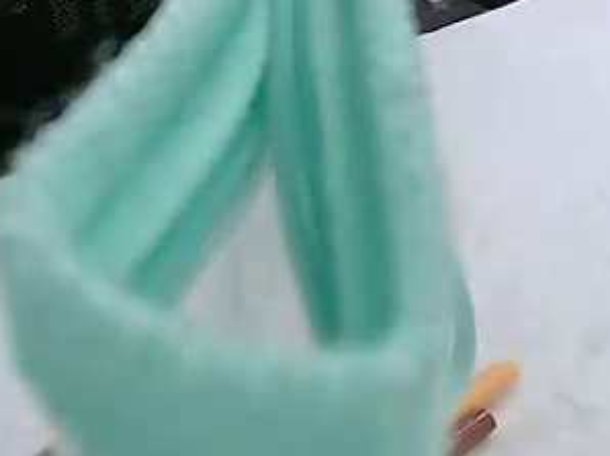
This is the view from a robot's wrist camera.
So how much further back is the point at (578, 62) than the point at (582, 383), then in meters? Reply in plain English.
0.186 m behind.

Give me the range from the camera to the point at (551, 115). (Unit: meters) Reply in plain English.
Its depth is about 0.493 m.

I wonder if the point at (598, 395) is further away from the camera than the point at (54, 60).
Nope.

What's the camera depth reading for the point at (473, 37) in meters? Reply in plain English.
0.574 m, roughly.

